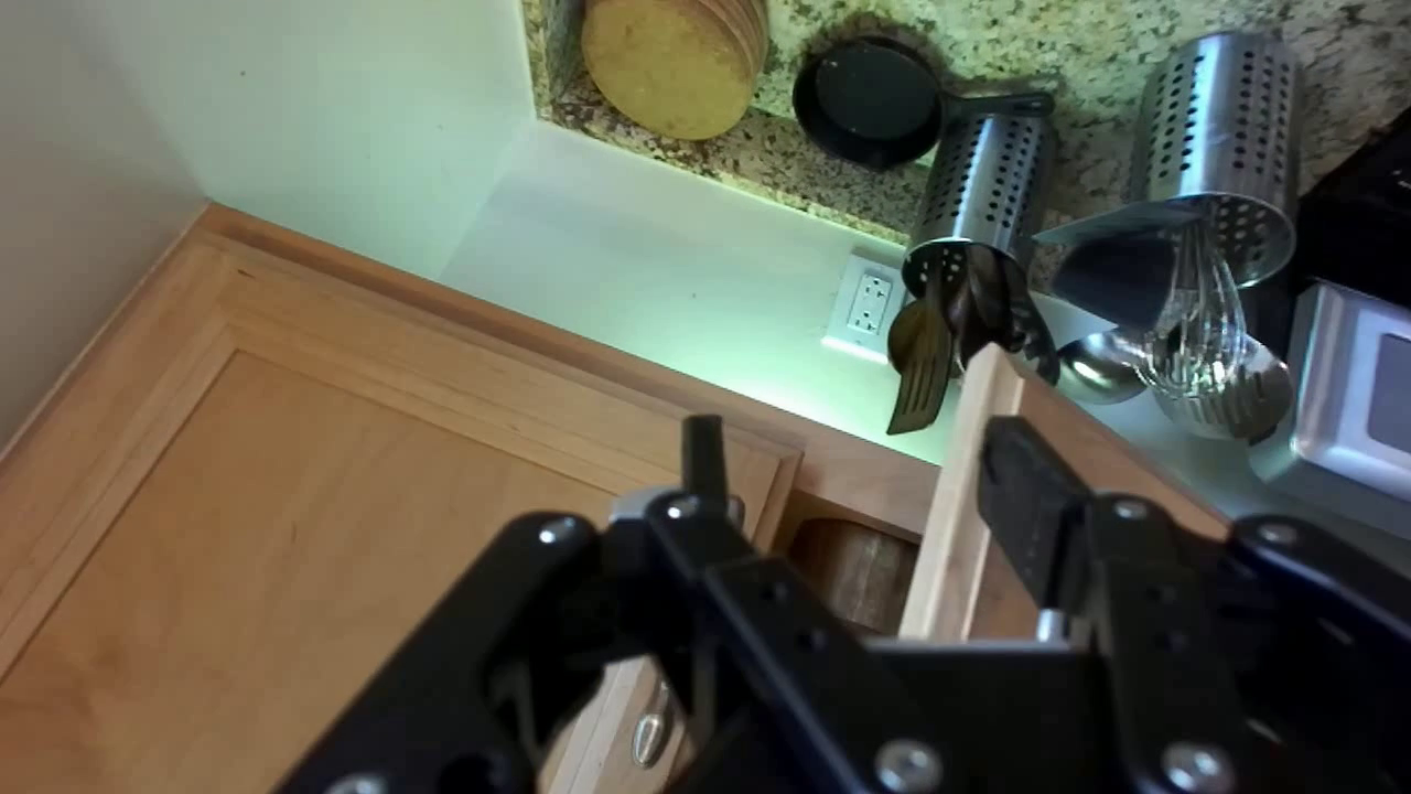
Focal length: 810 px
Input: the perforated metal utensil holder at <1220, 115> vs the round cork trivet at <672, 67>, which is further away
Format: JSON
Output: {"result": "round cork trivet"}
